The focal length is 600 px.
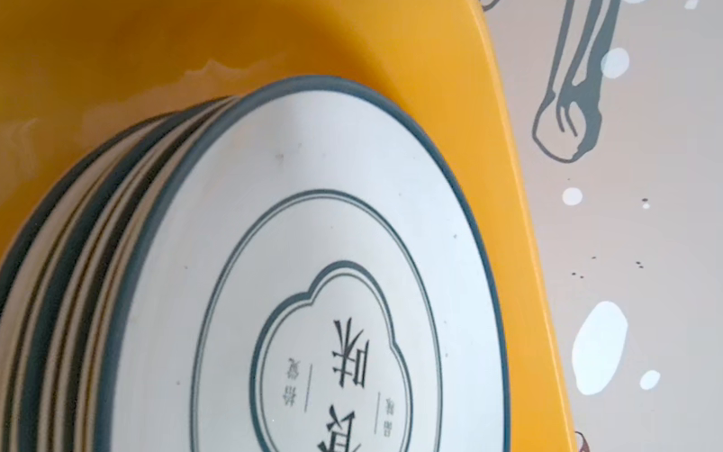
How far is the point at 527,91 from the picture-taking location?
0.33m

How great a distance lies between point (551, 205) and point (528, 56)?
3.05 inches

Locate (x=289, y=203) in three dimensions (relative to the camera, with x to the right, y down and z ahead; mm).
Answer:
(-20, -5, 160)

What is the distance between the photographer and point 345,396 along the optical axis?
0.582 feet

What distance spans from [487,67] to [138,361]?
165 millimetres

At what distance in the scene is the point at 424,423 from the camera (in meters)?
0.21

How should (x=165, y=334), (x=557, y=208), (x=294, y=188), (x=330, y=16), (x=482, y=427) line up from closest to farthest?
(x=165, y=334) → (x=294, y=188) → (x=330, y=16) → (x=482, y=427) → (x=557, y=208)

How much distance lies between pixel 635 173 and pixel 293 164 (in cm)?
22.7

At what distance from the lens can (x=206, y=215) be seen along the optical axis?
5.16 inches

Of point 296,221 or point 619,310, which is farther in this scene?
point 619,310

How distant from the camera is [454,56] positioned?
22.6cm

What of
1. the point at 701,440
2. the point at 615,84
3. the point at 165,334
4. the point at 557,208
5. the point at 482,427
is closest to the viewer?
the point at 165,334

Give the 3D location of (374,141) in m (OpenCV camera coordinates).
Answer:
(0.002, -0.023, 0.188)

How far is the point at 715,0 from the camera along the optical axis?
28.4 cm

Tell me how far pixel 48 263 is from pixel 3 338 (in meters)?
0.02

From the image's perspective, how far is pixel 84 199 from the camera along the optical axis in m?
0.13

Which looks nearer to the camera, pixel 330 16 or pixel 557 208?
pixel 330 16

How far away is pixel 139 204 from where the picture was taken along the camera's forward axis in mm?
124

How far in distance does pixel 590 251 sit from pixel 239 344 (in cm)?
26.1

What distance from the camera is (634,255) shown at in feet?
1.14

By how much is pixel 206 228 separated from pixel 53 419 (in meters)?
0.05

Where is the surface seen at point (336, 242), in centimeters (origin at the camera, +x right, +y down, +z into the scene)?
(-0.9, 0.5, 18.0)

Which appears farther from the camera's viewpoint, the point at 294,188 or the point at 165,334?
the point at 294,188
